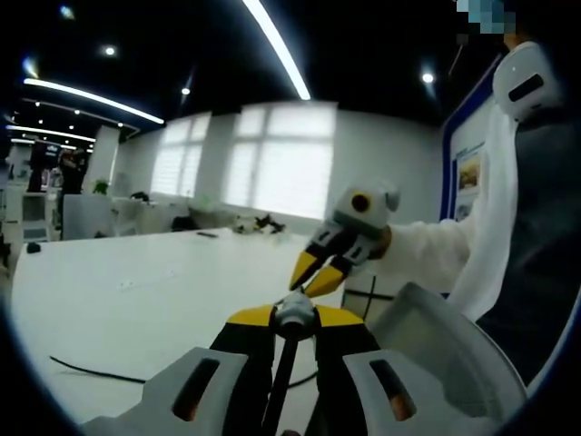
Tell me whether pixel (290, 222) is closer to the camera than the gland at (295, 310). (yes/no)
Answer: No.
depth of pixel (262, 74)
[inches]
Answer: 86.2
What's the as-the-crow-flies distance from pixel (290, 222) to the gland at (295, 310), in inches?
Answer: 96.1
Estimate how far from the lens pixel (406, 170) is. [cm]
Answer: 211.3
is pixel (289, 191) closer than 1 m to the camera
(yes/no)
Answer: No.
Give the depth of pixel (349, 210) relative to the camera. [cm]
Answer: 25.6
